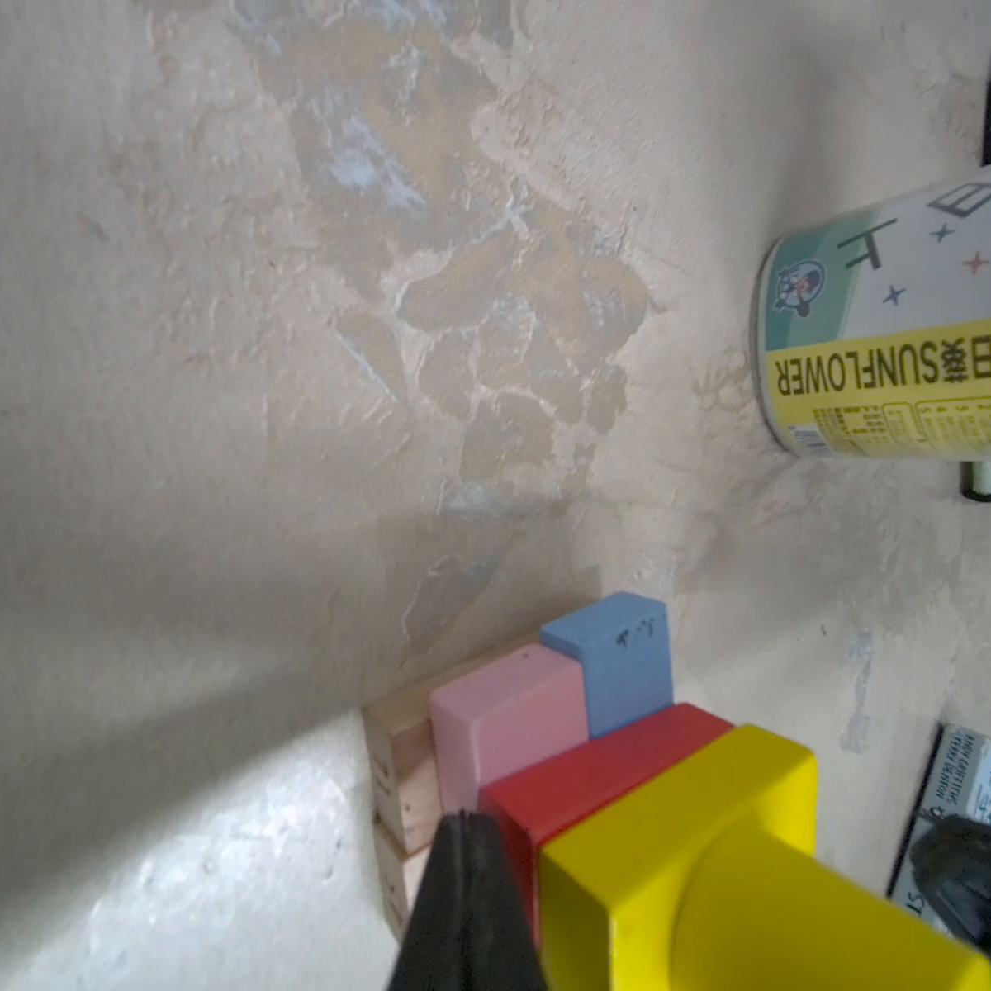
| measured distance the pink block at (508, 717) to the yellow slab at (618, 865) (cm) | 2.9 |
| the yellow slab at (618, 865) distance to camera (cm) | 8.4 |
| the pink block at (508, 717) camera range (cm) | 10.4 |
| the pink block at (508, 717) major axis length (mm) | 33 |
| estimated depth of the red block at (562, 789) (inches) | 4.0 |
